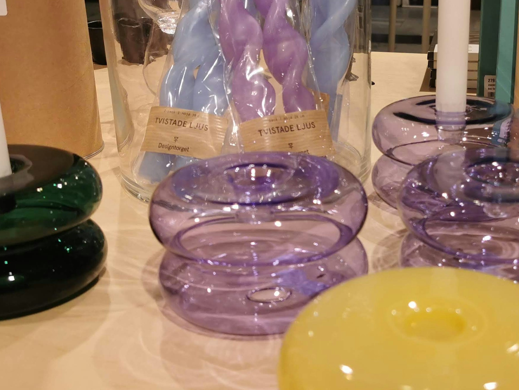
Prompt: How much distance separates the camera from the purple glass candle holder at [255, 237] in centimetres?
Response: 50.4

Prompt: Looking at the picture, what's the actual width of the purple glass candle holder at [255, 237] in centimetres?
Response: 10.2

